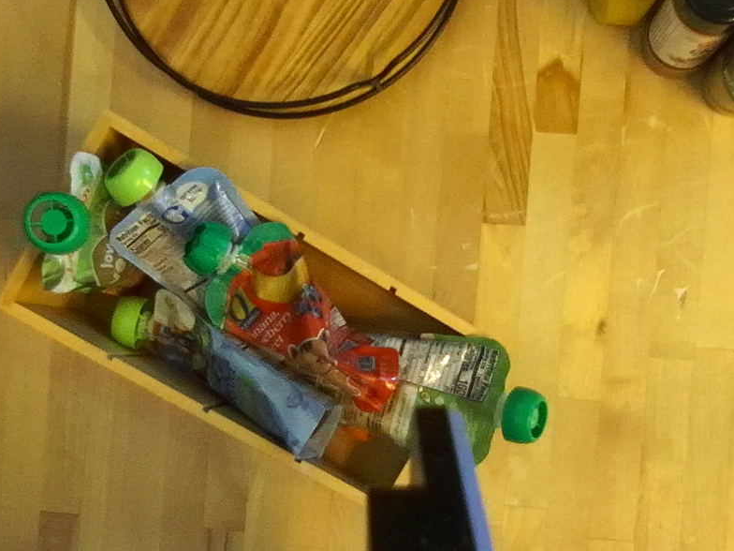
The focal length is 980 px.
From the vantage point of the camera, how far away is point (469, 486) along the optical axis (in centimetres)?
12.0

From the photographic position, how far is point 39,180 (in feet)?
2.201

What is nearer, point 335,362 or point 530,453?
point 335,362

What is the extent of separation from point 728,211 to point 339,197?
25.0 cm

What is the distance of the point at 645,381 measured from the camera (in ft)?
2.082

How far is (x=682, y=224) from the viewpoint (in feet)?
2.101

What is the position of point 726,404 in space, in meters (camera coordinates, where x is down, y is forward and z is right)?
(0.083, 0.630, 0.230)

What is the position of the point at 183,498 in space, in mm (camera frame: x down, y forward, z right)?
(150, 650, -124)

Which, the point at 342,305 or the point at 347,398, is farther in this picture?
the point at 342,305

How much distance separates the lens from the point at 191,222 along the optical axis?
0.564 m

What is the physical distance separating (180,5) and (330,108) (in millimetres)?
118

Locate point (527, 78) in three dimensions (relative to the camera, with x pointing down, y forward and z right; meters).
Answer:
(-0.127, 0.654, 0.104)

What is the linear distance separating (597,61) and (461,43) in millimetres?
89

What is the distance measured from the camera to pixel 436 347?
58.8cm

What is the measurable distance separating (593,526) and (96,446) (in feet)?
1.096

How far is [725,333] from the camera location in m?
0.634

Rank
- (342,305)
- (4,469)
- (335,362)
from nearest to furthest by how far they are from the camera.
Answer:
(335,362)
(342,305)
(4,469)

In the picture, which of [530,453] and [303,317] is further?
[530,453]

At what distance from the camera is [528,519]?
24.94 inches

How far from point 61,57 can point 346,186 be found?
0.701 feet

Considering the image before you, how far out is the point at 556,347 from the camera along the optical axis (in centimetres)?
64.0

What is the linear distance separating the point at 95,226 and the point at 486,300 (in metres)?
0.254

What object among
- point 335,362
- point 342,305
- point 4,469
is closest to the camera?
point 335,362
